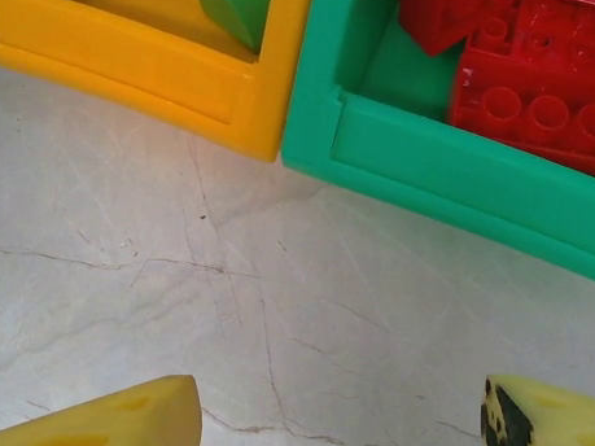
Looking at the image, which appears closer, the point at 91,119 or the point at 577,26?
the point at 577,26

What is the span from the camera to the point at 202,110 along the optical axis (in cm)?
16.1

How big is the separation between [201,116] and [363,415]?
0.109 meters

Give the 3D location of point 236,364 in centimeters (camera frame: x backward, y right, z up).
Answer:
(-17.3, -2.0, -4.7)

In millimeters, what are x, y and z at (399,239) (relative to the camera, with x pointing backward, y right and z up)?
(-180, 37, -6)

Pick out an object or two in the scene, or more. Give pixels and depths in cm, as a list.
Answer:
- green container [481, 176]: 14.2 cm

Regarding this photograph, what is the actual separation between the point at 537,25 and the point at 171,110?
0.129 meters

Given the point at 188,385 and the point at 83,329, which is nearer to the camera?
the point at 188,385

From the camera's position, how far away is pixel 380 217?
183 mm

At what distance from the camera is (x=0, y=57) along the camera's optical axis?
0.575 feet

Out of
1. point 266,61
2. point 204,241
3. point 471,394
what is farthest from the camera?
point 204,241

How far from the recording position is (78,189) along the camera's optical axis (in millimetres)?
196

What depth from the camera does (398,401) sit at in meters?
0.165

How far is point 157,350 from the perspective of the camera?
0.176 m

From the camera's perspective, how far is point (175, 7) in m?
0.212

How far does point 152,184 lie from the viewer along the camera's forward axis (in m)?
0.194

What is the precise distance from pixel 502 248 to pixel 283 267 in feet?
0.256

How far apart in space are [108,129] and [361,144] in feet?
0.356
